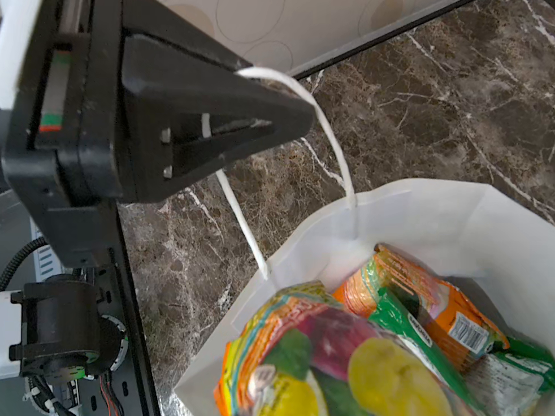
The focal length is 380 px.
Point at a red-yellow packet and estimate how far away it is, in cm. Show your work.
Pixel: (463, 332)
Edge pixels: (357, 272), (492, 346)
Size in the image = sqrt((492 - 357)^2 + (346 - 272)^2) = 154 px
Actual size: about 11.8 cm
Depth = focal length * actual size / size in the image = 380 * 11.8 / 154 = 29.1 cm
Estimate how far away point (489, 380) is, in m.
0.279
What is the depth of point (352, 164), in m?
0.519
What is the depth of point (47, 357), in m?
0.335
